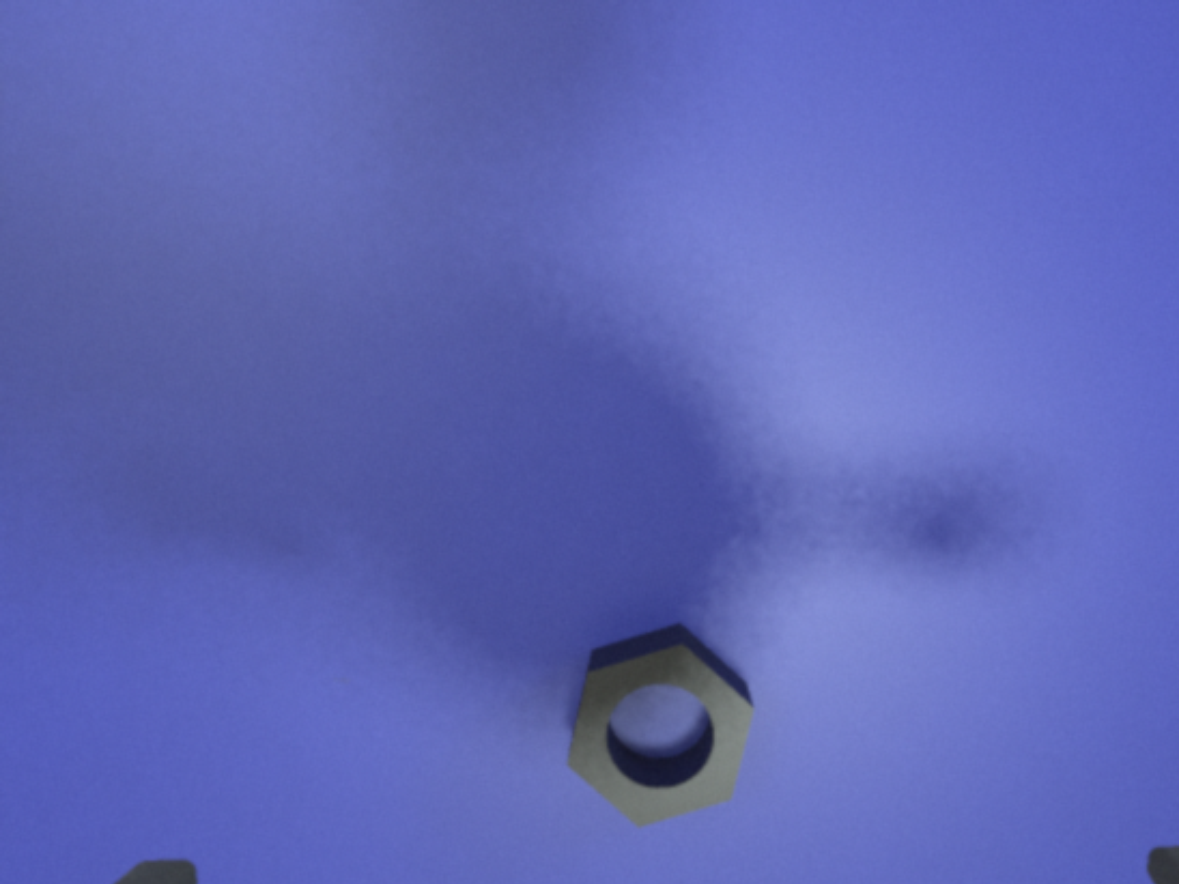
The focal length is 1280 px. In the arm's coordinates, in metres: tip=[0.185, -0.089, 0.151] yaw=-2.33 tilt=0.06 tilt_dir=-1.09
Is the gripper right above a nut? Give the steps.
Nut: pixel (678, 773)
Going straight down, the gripper lands at: (664, 664)
Gap right in the image ≈ 0.002 m
Gap up in the image ≈ -0.018 m
Image right, in the arm's axes = (cos(yaw), sin(yaw)) = (cos(-2.33), sin(-2.33)) = (-0.688, -0.725)
Image up, in the arm's axes = (-sin(yaw), cos(yaw)) = (0.725, -0.688)
Move = gap right * image right + gap up * image up = 0.002 * (-0.688, -0.725) + (-0.018) * (0.725, -0.688) = (-0.014, 0.011) m
Target = tip + move = (0.185, -0.089) + (-0.014, 0.011) = (0.171, -0.078) m
Length of the move = sqrt((-0.014)^2 + 0.011^2) = 0.018 m
Lined up (within 0.02 m)? 0.018 < 0.02, so yes
